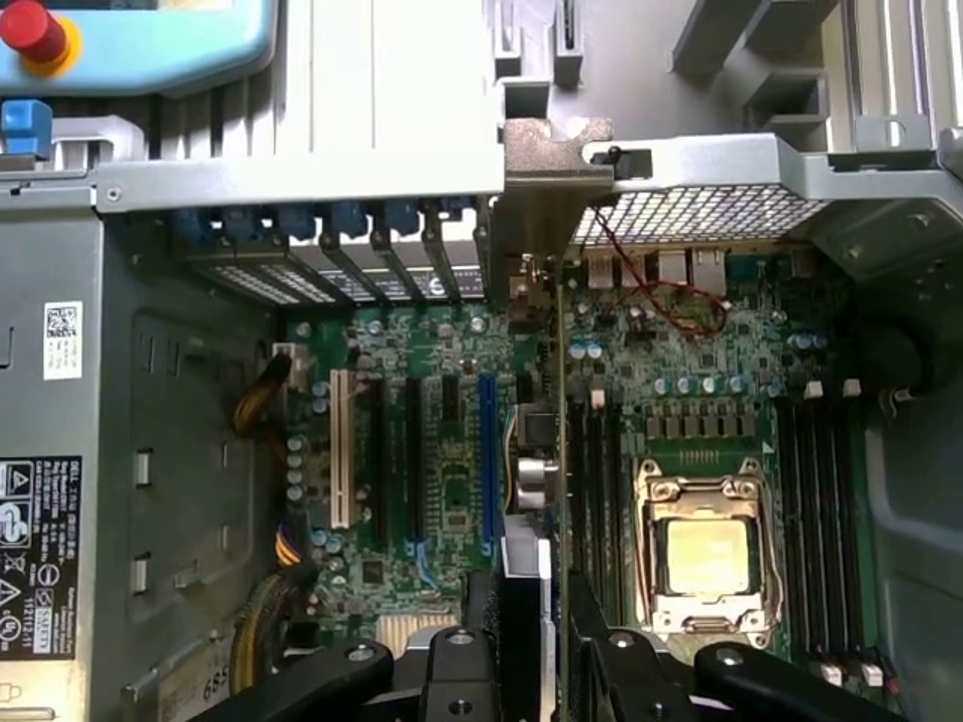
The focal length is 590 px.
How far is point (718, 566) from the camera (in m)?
0.315
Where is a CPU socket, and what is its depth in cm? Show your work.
Pixel: (710, 579)
Edges: (708, 479), (710, 634)
Size in pixels = √((710 − 708)² + (634 − 479)²) = 155 px
Actual size ≈ 8.3 cm
Depth = focal length × actual size / size in pixels = 590 × 8.3 / 155 = 31.6 cm
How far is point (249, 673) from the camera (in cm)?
25.0
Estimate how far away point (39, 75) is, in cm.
34.2
